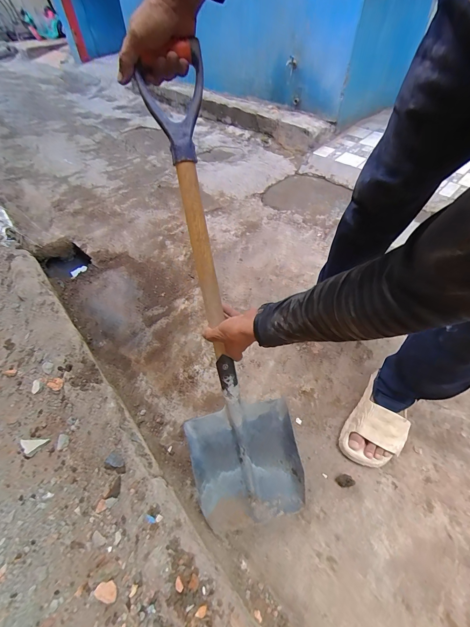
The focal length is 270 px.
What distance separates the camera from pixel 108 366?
849mm

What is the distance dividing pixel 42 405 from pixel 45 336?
19.5 centimetres

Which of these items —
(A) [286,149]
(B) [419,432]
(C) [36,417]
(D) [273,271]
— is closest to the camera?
(C) [36,417]

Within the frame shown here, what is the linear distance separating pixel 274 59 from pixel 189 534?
2429mm

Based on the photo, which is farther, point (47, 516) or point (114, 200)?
point (114, 200)

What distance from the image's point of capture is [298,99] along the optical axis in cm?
178.3

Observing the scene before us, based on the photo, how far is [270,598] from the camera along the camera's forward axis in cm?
52.5

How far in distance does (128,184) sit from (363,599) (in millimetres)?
2022

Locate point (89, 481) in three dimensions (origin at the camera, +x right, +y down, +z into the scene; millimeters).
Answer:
(-301, 348, 564)

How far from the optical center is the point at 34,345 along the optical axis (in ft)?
2.466

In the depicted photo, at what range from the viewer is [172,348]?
89.2 cm

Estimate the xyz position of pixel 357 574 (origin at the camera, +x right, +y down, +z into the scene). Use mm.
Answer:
(244, 520, 544)

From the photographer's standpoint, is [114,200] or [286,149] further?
[286,149]

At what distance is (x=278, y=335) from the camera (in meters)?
0.400

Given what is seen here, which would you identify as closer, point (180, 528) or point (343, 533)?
point (180, 528)

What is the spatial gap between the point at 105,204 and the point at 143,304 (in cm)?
83.8

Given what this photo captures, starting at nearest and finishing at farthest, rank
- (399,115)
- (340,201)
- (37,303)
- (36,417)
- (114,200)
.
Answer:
(399,115)
(36,417)
(37,303)
(340,201)
(114,200)

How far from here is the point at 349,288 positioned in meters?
0.309

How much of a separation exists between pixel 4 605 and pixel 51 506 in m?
0.133

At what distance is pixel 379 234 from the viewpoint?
0.593m

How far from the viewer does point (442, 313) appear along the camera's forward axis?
8.67 inches

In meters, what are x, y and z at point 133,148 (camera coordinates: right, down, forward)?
(-0.805, -1.304, 2.159)

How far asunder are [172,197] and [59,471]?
1.359m
